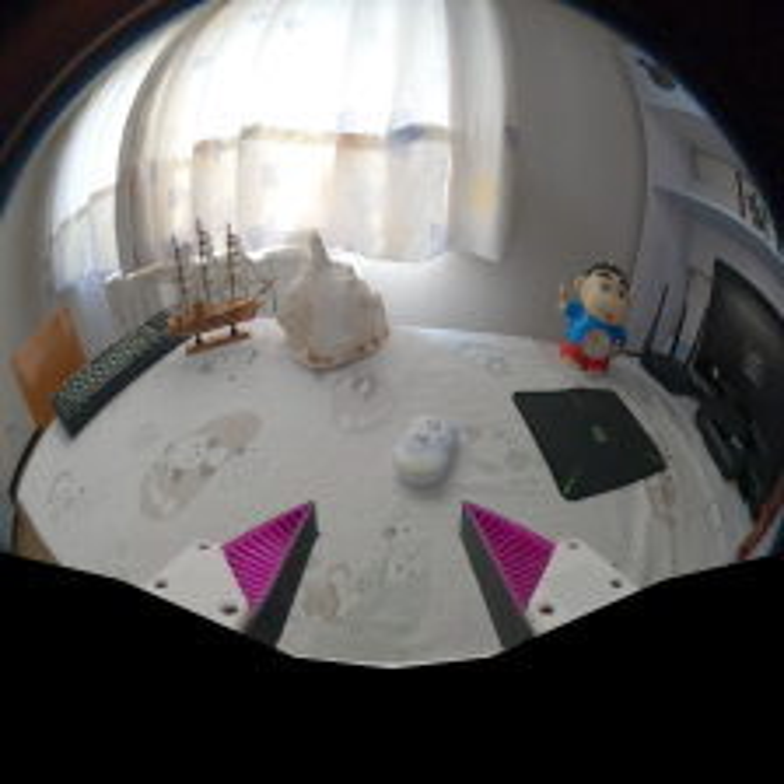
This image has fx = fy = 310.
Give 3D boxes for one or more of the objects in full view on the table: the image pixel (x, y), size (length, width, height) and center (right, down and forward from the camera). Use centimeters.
- white computer mouse: [425, 453], [9.2, 5.8, 2.7], [3.8, 6.6, 33.2] cm

